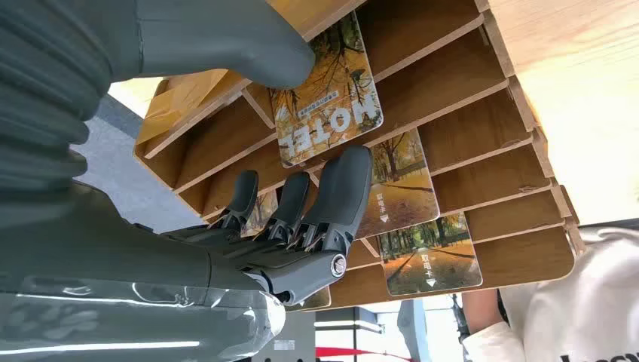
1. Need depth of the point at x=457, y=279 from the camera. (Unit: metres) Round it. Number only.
0.16
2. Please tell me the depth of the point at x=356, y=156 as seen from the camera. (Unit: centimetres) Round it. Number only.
13
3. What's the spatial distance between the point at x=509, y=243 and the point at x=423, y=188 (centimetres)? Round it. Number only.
7
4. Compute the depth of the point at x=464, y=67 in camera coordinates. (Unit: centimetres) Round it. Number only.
12
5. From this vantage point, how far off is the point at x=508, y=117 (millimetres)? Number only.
124
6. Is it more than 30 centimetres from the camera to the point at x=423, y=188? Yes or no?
No.
